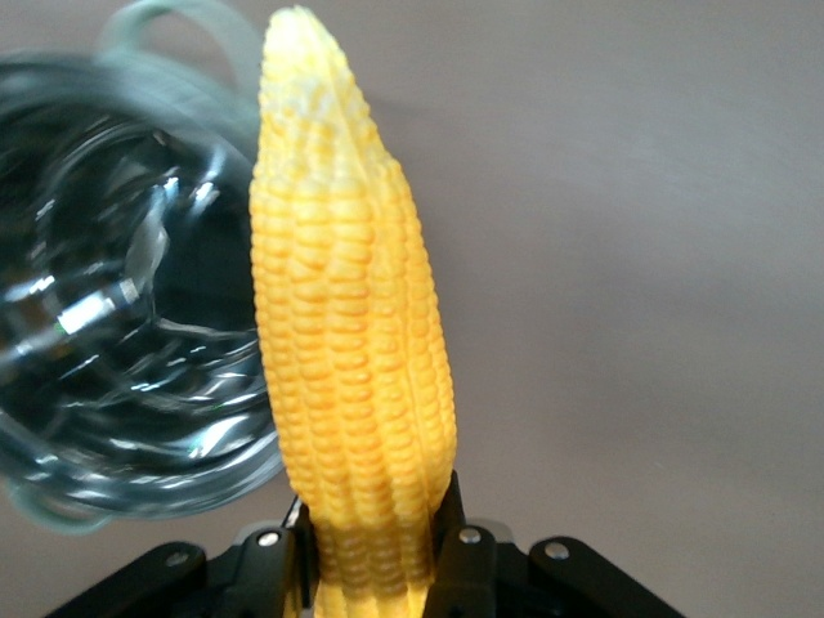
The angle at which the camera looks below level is 72°.
